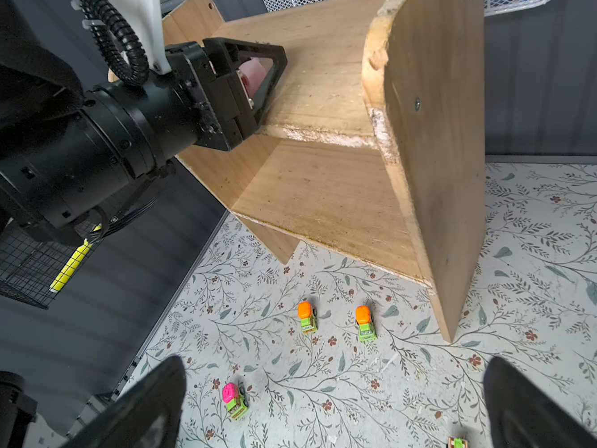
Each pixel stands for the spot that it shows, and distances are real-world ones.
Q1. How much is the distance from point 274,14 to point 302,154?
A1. Looks like 0.225 m.

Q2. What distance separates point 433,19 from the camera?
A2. Depth: 0.183 m.

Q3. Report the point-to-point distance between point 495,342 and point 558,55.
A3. Roughly 0.445 m.

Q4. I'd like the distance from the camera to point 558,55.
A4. It's about 0.422 m away.

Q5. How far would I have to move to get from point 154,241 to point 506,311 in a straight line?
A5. That's roughly 0.824 m.

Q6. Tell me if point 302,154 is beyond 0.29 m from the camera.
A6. yes

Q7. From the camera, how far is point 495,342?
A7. I'd say 0.449 m.

